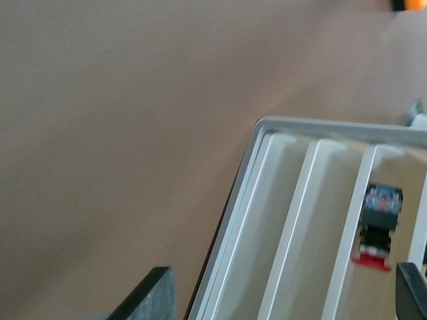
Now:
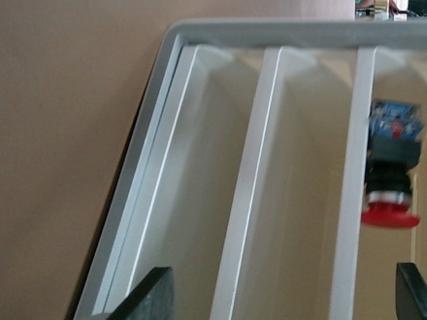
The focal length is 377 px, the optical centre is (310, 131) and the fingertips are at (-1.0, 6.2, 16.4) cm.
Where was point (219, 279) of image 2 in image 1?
[264, 297]
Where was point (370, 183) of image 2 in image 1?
[363, 239]
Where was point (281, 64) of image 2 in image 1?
[319, 152]
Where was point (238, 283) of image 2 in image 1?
[274, 300]
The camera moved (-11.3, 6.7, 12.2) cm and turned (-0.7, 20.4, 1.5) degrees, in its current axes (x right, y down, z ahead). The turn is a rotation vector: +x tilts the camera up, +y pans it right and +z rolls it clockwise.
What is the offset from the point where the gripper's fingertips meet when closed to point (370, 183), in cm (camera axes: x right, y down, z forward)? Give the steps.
Match in image 1: (363, 239)
Lens distortion: small
Corrected for the turn = (363, 239) rotated by (0.7, -20.4, -1.5) degrees = (230, 236)
Parallax in x = 230 − 370 = -140 px
Pixels from centre = 230 − 310 = -80 px
Depth = (focal length × move right − pixels from centre × move ahead) / parallax = (377 × (-11.3) − (-80) × 12.2) / (-140) = (-4260.1 − (-976)) / (-140) = -3284.1 / (-140) = 23.5 cm
Right of the camera = (x − centre x) × depth / focal length = (370 − 310) × 23.5 / 377 = 3.7 cm
Down from the camera = (y − centre y) × depth / focal length = (183 − 131) × 23.5 / 377 = 3.2 cm
From the fingertips = (right, down, depth) − fingertips = (3.7, 3.2, 23.5) − (-1.0, 6.2, 16.4) = (4.7, -3.0, 7.1) cm
Is that point where the fingertips would close? no
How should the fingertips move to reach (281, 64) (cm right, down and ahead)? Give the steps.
Match in image 1: (319, 152)
Lens distortion: small
Corrected for the turn = (319, 152) rotated by (0.7, -20.4, -1.5) degrees = (181, 150)
Parallax in x = 181 − 281 = -100 px
Pixels from centre = 181 − 310 = -129 px
Depth = (focal length × move right − pixels from centre × move ahead) / parallax = (377 × (-11.3) − (-129) × 12.2) / (-100) = (-4260.1 − (-1573.8)) / (-100) = -2686.3 / (-100) = 26.9 cm
Right of the camera = (x − centre x) × depth / focal length = (281 − 310) × 26.9 / 377 = -2.1 cm
Down from the camera = (y − centre y) × depth / focal length = (64 − 131) × 26.9 / 377 = -4.8 cm
From the fingertips = (right, down, depth) − fingertips = (-2.1, -4.8, 26.9) − (-1.0, 6.2, 16.4) = (-1.1, -11.0, 10.5) cm
Is that point where the fingertips would close? no
